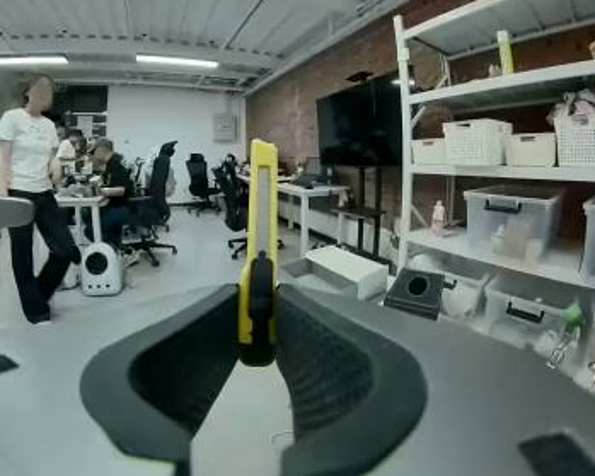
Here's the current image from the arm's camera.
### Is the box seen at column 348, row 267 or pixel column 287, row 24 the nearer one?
box seen at column 348, row 267

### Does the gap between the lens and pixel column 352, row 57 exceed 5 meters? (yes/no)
No

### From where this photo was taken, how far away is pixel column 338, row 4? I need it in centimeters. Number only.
198.2

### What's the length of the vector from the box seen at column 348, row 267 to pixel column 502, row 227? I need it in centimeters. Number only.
83.2

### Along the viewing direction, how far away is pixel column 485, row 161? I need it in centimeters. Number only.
105.0

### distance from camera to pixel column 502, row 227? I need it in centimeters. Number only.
108.0

